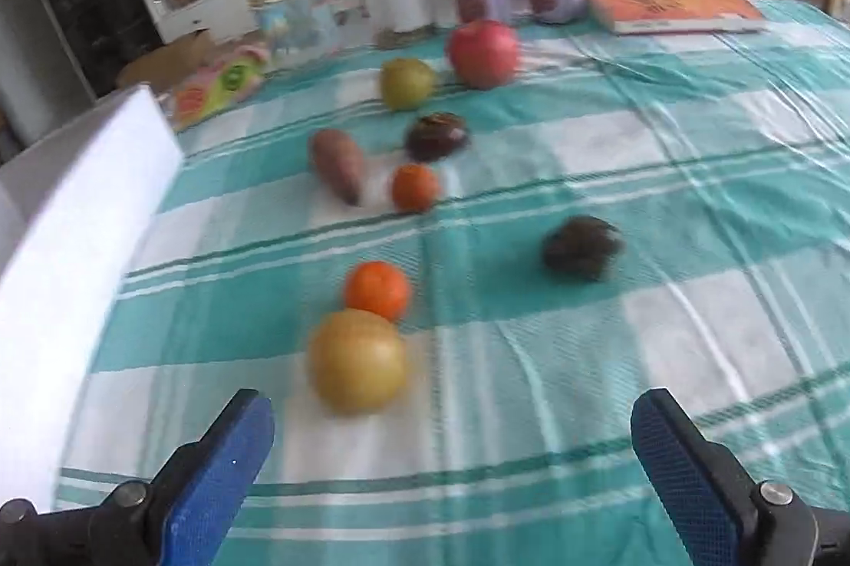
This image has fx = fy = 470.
> If the robot picked up the book located at [692, 3], would it need to carry it left or right to reach the orange located at [376, 287]?
left
> Can you tell me if the large yellow fruit located at [355, 353] is too wide for a gripper that opens to 0.1 m?
No
> is the book located at [692, 3] closer to the camera than the dark wrinkled fruit located at [581, 249] or farther? one word please
farther
> Is the dark wrinkled fruit located at [581, 249] too wide to grasp if the fingers open to 0.063 m?
No
> In the frame, is the book located at [692, 3] to the right or to the left of the large yellow fruit located at [355, 353]?
right
